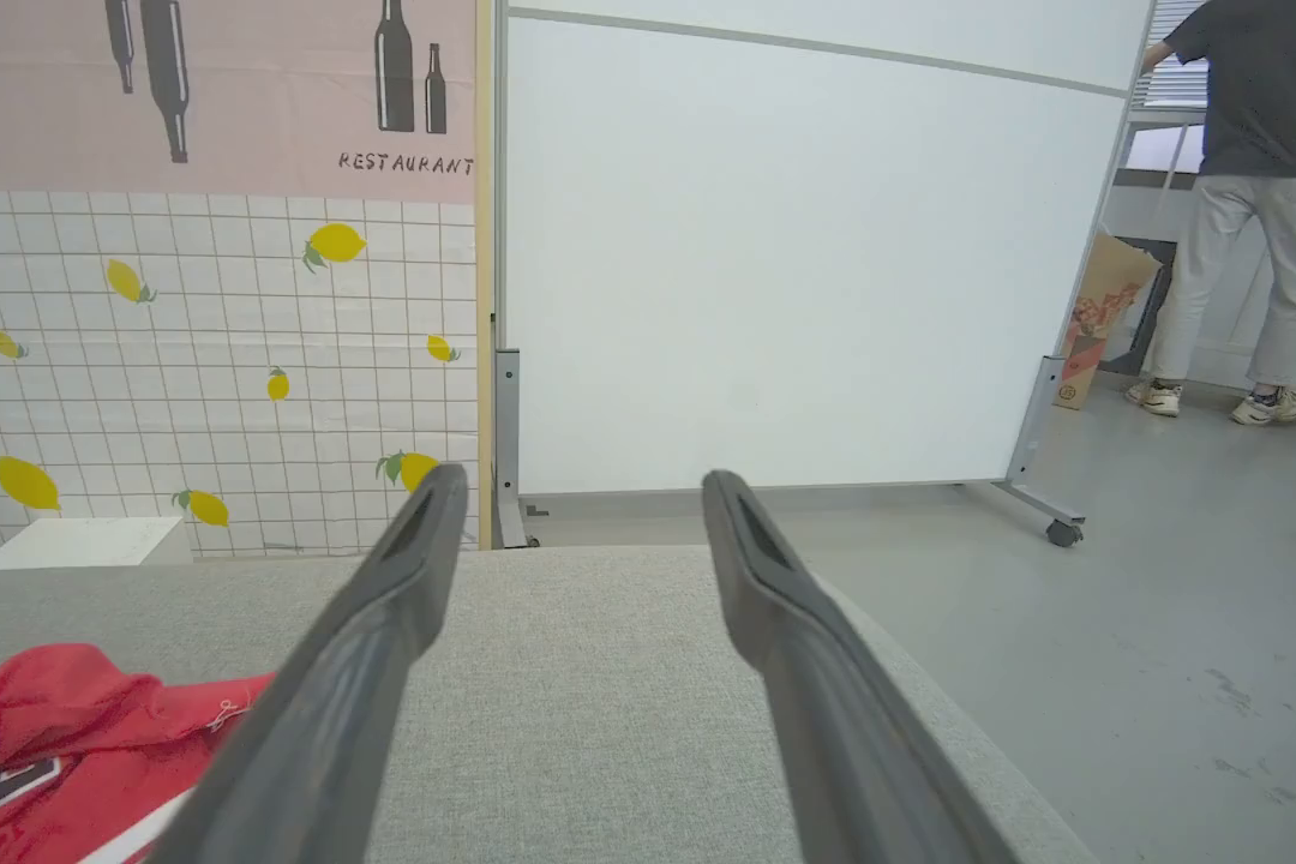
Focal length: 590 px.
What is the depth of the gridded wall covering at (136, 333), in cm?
86.5
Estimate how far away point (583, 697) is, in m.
0.320
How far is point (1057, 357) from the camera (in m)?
1.212
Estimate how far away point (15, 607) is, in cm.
37.1
